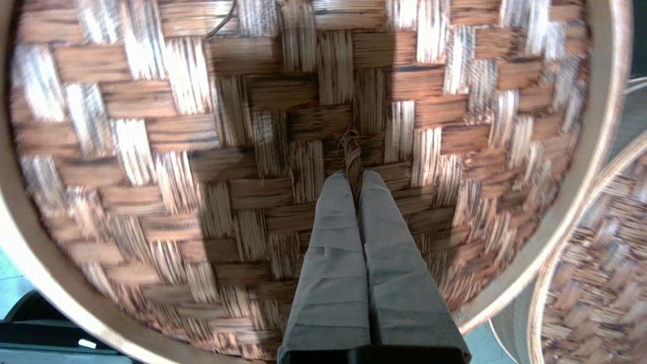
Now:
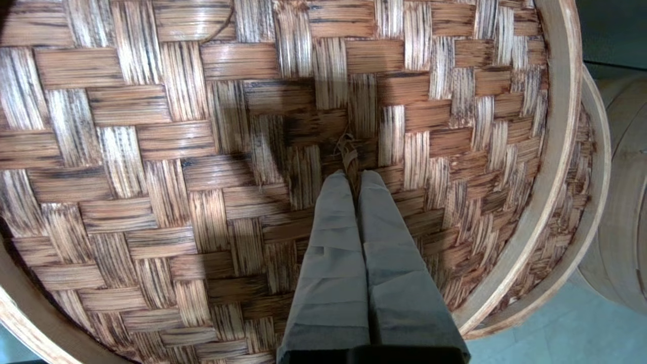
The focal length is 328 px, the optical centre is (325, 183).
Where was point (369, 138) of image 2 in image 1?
moved
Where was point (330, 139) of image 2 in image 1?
moved
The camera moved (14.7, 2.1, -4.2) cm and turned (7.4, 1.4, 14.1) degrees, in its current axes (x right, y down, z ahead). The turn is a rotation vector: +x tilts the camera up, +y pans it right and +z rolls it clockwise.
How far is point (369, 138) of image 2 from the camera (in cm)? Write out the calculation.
Same point in image 1: it moved, so can't triangulate
Depth ≈ 15.3 cm
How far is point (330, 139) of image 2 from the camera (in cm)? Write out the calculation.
Same point in image 1: it moved, so can't triangulate
Depth ≈ 14.8 cm
